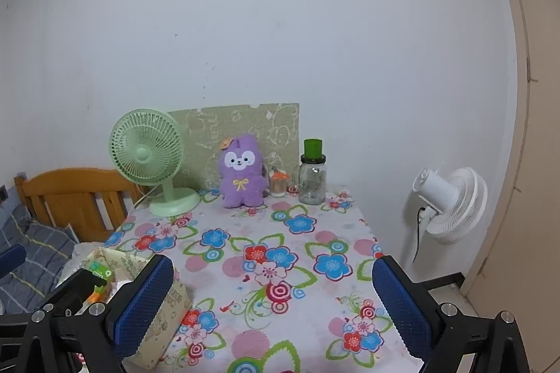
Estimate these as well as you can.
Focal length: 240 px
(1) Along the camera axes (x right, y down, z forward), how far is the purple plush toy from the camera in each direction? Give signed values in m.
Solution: (-0.079, -0.012, 0.707)
